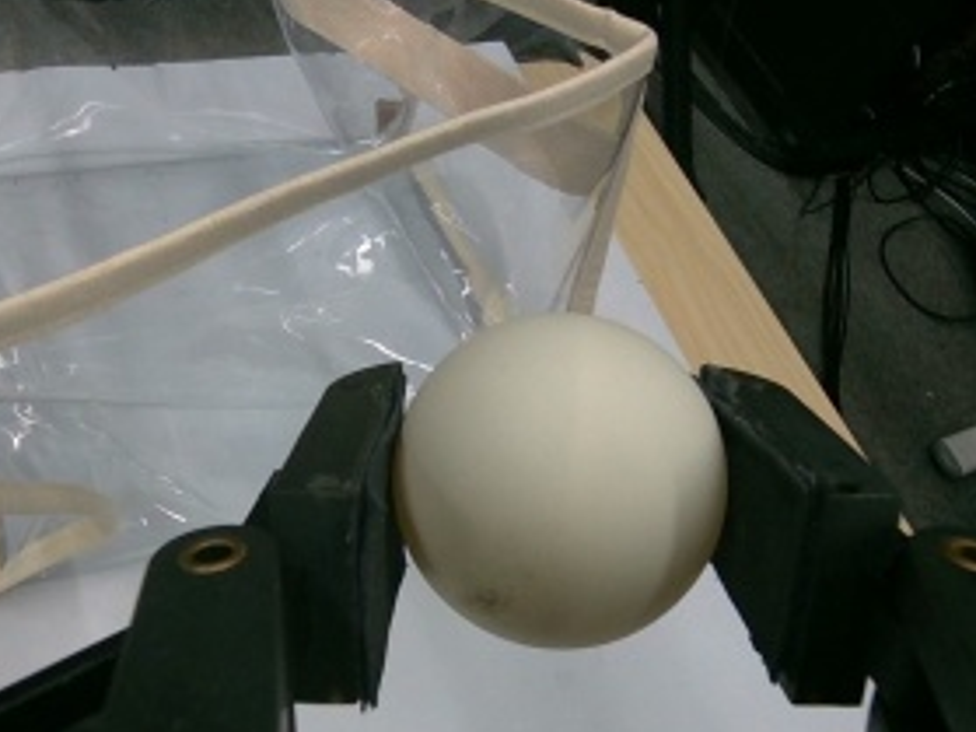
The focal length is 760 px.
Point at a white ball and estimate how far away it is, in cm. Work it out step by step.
Pixel: (557, 481)
Endpoints: (397, 481), (725, 481)
Span in pixels = 725 - 397 = 328 px
Real span ~ 3.7 cm
Depth = focal length * real span / span in pixels = 760 * 3.7 / 328 = 8.6 cm
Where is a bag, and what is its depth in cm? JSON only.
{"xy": [208, 190], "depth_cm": 39.1}
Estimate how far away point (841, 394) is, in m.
1.261
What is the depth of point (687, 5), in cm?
129.3
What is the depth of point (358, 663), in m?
0.074
